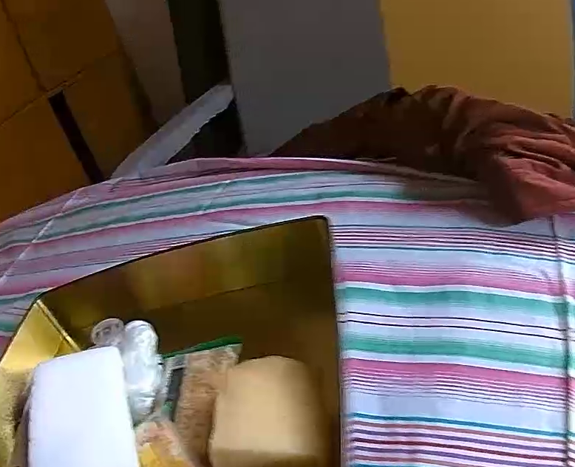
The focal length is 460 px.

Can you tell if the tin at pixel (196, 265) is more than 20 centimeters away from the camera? Yes
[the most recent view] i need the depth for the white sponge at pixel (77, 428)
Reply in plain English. The camera is 19.6 centimeters from the white sponge at pixel (77, 428).
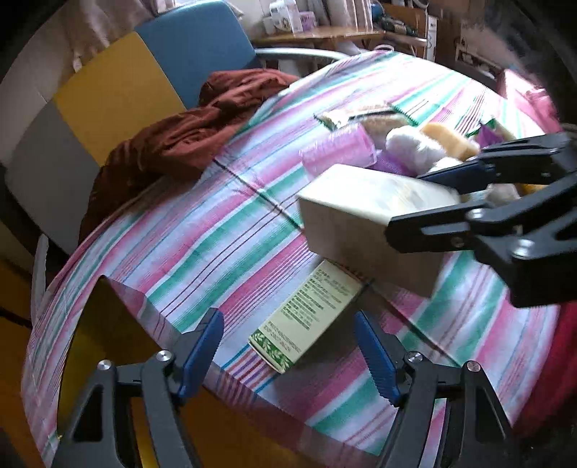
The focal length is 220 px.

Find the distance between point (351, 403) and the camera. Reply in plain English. Around 11.2 centimeters.
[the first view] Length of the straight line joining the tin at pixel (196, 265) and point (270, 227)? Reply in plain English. It comes to 7.1 centimeters.
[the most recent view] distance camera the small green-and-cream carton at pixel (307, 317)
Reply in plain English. 12.9 centimeters, roughly.
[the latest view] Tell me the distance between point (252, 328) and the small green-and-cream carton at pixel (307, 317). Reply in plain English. ~4.3 centimeters
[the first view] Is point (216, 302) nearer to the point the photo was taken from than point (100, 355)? No
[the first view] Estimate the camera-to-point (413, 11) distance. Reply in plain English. It's roughly 82.8 centimeters from the lens.
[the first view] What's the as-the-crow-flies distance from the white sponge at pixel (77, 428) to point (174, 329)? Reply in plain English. Approximately 15.2 centimeters.
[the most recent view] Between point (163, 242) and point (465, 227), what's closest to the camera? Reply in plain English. It's point (465, 227).
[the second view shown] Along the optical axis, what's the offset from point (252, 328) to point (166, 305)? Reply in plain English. It's 2.3 centimeters farther away.
